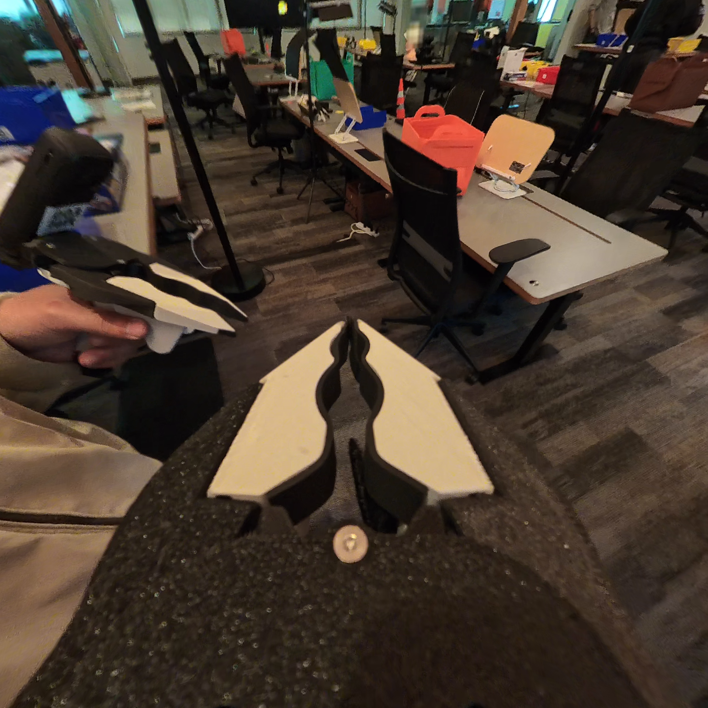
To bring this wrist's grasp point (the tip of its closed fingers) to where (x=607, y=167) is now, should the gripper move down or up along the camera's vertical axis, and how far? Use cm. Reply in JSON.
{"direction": "up", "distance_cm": 101.8}

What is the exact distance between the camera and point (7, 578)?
17.3 cm

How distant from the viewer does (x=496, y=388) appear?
164.7 centimetres

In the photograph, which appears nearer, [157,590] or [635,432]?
[157,590]

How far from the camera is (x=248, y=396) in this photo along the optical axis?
0.089 m

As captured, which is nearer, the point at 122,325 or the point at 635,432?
the point at 122,325

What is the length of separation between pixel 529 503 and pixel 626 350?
7.936 feet

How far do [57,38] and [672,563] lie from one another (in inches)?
288.59

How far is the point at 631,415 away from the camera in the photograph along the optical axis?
5.072 ft

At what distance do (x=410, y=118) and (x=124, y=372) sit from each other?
2.114 m

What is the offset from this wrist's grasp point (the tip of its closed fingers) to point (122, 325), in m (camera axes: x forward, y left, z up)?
(0.099, 0.195, 0.009)

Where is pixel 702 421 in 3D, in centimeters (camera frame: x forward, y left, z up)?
(152.4, -178.9, -34.7)

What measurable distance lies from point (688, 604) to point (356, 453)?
51.53 inches

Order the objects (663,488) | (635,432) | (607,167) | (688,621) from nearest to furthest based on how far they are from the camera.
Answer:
(688,621), (663,488), (635,432), (607,167)

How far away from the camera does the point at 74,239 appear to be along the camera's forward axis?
25.2 cm

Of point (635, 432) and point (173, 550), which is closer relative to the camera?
point (173, 550)

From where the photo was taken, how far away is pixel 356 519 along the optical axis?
1.232 meters

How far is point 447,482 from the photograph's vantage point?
2.58 inches

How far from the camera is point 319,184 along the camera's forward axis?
3.382 metres

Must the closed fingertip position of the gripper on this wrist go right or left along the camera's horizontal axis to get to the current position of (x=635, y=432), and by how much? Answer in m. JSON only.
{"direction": "right", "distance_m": 1.413}

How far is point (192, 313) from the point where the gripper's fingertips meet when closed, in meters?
0.173

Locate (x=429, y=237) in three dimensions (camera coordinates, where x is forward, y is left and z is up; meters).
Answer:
(1.191, -0.301, 0.466)

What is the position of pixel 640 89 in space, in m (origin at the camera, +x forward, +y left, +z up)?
(2.465, -2.377, 2.196)

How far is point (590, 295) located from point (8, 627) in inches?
110.77

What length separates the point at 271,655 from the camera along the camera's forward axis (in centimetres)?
4.0

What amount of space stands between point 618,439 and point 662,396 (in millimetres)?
451

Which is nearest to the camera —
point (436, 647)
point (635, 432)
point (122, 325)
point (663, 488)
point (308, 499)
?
point (436, 647)
